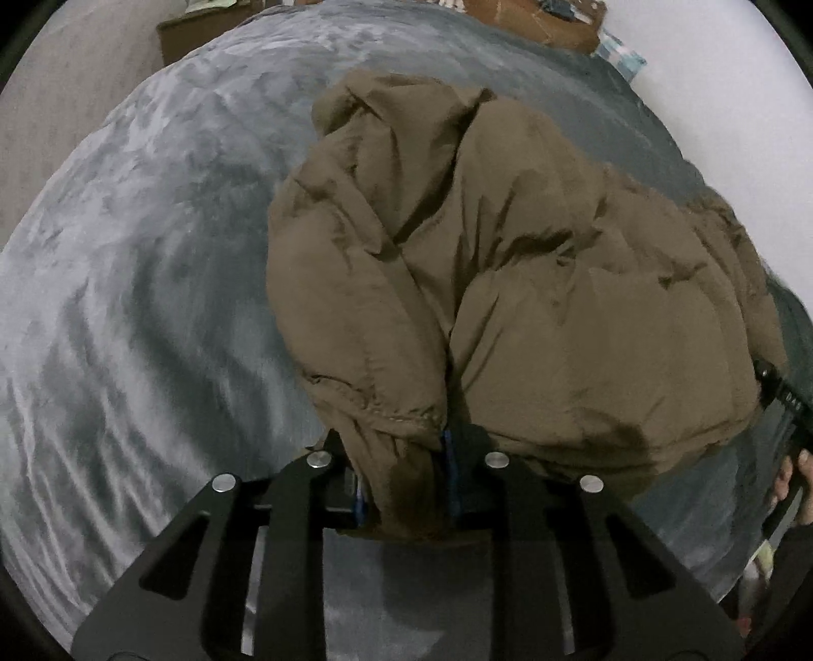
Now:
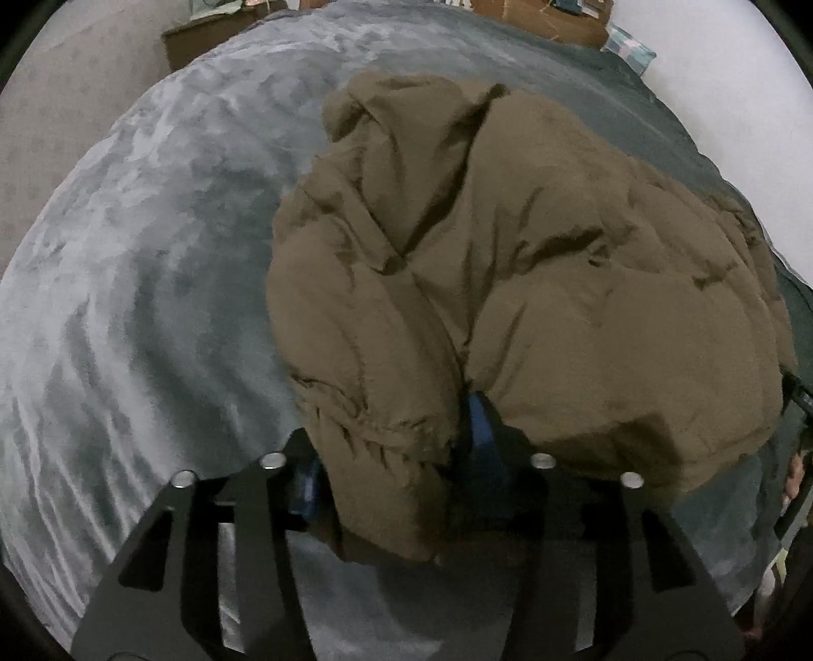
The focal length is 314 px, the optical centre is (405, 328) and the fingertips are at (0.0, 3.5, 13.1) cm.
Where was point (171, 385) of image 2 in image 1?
[168, 362]
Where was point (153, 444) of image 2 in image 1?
[149, 417]
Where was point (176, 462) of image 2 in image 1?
[171, 433]
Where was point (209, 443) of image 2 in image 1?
[202, 415]
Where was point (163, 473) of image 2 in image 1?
[158, 445]
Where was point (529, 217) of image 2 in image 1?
[506, 217]
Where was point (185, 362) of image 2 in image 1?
[182, 341]
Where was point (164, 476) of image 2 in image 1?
[159, 449]
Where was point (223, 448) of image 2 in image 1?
[215, 420]
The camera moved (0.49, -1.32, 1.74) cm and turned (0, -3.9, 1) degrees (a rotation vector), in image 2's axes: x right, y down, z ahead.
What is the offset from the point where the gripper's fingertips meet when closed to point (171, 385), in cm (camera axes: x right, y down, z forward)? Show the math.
In image 1: (168, 362)
Lens distortion: large, but it mostly cancels out here
With the camera's turn undone = (168, 362) rotated by (0, 3.9, -1) degrees = (201, 364)
Parallax in x = 201 − 171 = 30 px
Pixels from centre = 201 − 405 = -204 px
Depth = (focal length × move right − pixels from centre × move ahead) / parallax = (314 × 0.49 − (-204) × 1.74) / 30 = (153.86 − (-354.96)) / 30 = 508.82 / 30 = 17.0 cm
Right of the camera ≈ -16.2 cm
Down from the camera ≈ 4.0 cm
Offset = (right, down, depth) − fingertips = (-16.2, 4.0, 17.0) − (0.0, 3.5, 13.1) = (-16.2, 0.5, 3.9) cm
If I closed now, would that point be between the fingertips? no
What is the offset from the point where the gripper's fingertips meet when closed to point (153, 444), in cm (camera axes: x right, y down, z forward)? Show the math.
In image 1: (149, 417)
Lens distortion: too large to triangulate
Depth ≈ 14.3 cm
Right of the camera ≈ -16.3 cm
Down from the camera ≈ 7.6 cm
Offset = (right, down, depth) − fingertips = (-16.3, 7.6, 14.3) − (0.0, 3.5, 13.1) = (-16.3, 4.1, 1.2) cm
If I closed now, would that point be between the fingertips? no
